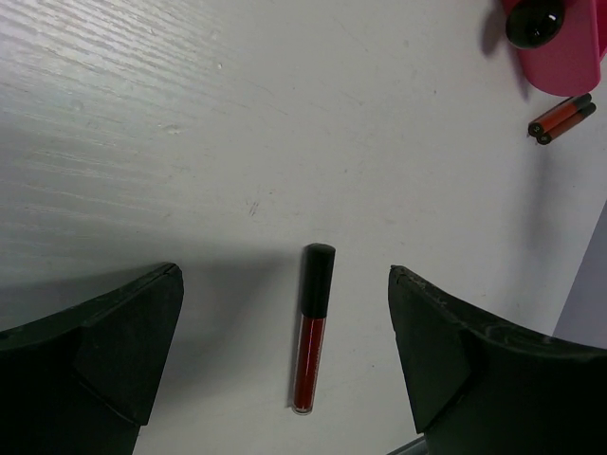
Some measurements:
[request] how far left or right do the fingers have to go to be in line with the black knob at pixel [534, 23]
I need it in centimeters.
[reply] 14.4 cm right
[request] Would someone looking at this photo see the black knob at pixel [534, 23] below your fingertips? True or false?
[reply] false
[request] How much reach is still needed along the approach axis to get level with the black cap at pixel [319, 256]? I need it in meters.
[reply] about 0.028 m
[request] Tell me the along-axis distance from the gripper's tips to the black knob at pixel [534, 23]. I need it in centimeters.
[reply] about 15.0 cm
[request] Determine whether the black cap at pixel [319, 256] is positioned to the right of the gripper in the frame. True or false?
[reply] true
